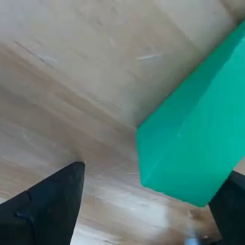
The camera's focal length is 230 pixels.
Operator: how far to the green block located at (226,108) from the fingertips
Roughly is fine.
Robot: approximately 5 centimeters
